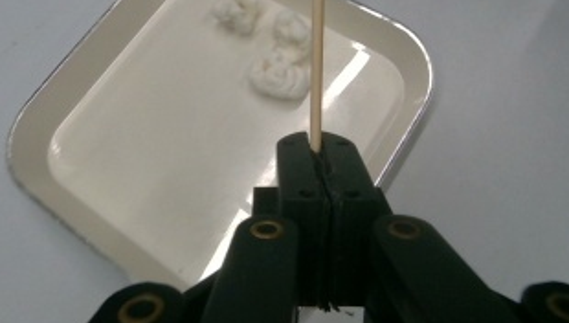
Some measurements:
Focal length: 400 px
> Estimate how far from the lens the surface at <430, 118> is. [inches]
Around 7.1 in.
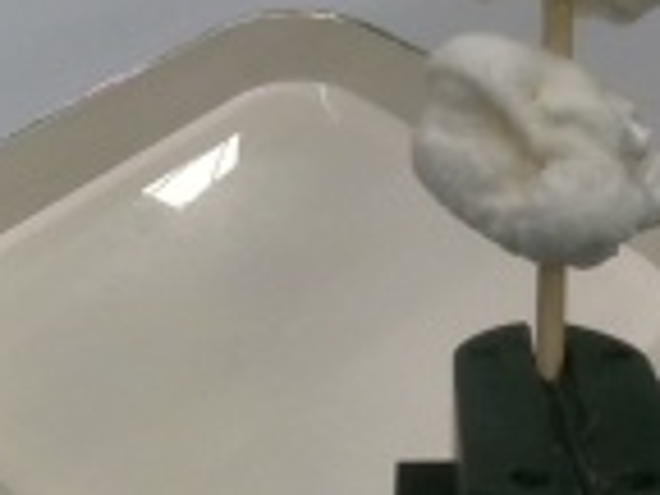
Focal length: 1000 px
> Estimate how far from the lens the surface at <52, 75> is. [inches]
Around 11.2 in.
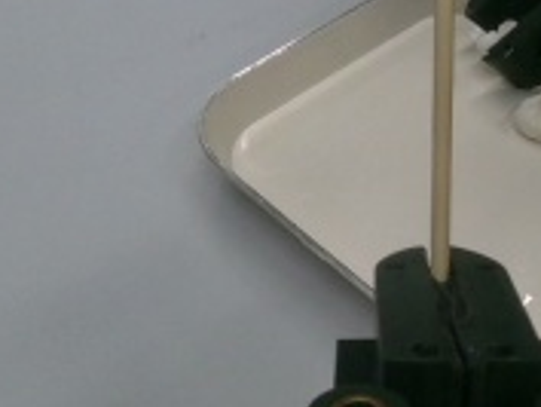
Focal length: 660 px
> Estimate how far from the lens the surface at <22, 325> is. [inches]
Around 8.0 in.
